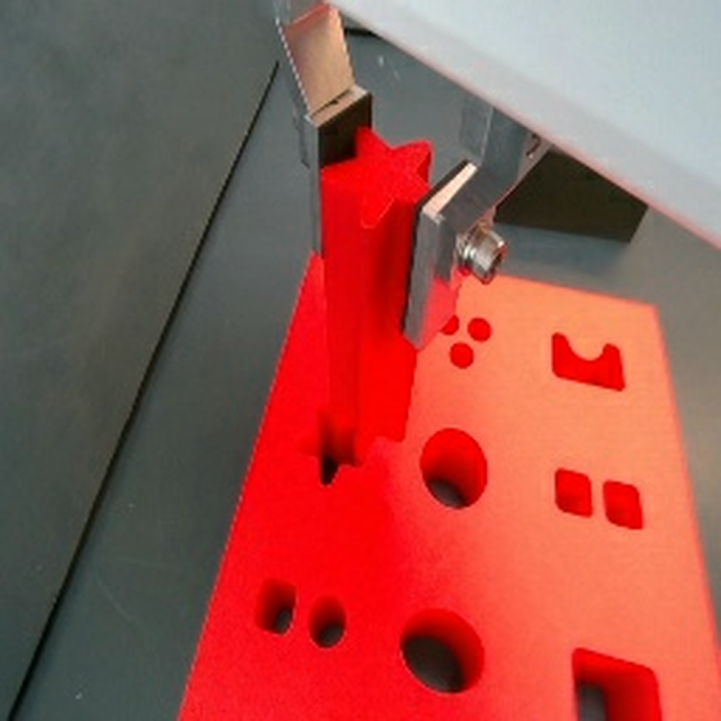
Prompt: Calculate the distance from the spot at pixel x=221, y=38 to the spot at pixel x=364, y=654.
1) 44.3 cm 2) 90.8 cm
Response: 1

Prompt: I'm checking: the spot at pixel x=204, y=373 further than 20 cm from the camera?
1) Yes 2) No
Response: 1

Prompt: Could you estimate how far the spot at pixel x=387, y=153 is from the camera?
1) 22.7 cm 2) 7.0 cm 3) 3.9 cm 4) 12.6 cm
Response: 4

Prompt: Is the spot at pixel x=443, y=564 further back in the scene than the spot at pixel x=221, y=38?
1) Yes 2) No
Response: 2

Prompt: What distance separates the spot at pixel x=156, y=176 from the spot at pixel x=443, y=564?
1) 20.9 cm 2) 9.6 cm 3) 30.8 cm 4) 14.2 cm
Response: 3

Prompt: Depth order question: does the spot at pixel x=364, y=654 come after the spot at pixel x=156, y=176 going away from the camera?
1) No 2) Yes
Response: 1

Prompt: camera to the spot at pixel x=170, y=285 distance pls
1) 16.5 cm 2) 3.8 cm 3) 7.9 cm 4) 34.4 cm
Response: 4

